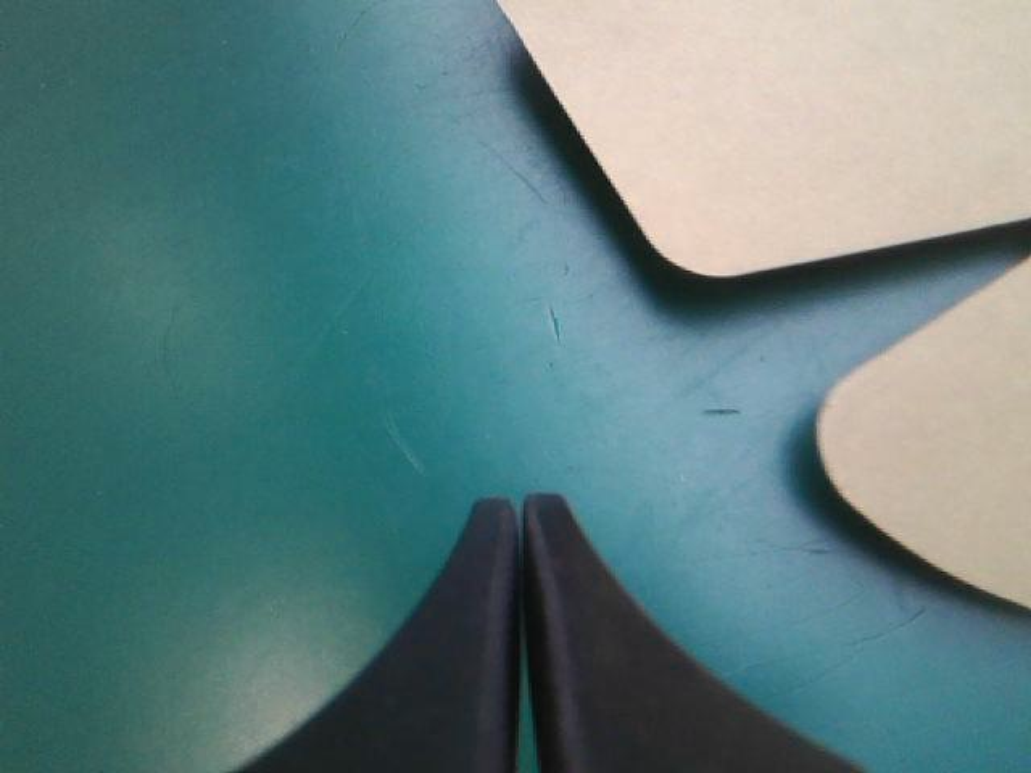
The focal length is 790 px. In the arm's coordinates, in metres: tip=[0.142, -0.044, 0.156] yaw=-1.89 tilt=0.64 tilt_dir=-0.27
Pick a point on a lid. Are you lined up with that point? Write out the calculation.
Lid: at (807, 111)
Where the gripper would land if lowered straight down: (532, 563)
Offset right in the picture: about 0.085 m
Offset up in the picture: about 0.126 m
Picture right, in the arm's axes = (cos(yaw), sin(yaw)) = (cos(-1.89), sin(-1.89)) = (-0.314, -0.949)
Picture up, in the arm's axes = (-sin(yaw), cos(yaw)) = (0.949, -0.314)
Move = offset right * picture right + offset up * picture up = 0.085 * (-0.314, -0.949) + 0.126 * (0.949, -0.314) = (0.093, -0.120) m
Target = tip + move = (0.142, -0.044) + (0.093, -0.120) = (0.235, -0.164) m
Length of the move = sqrt(0.093^2 + (-0.120)^2) = 0.152 m
Lined up (within 0.02 m)? 0.152 >= 0.02, so no
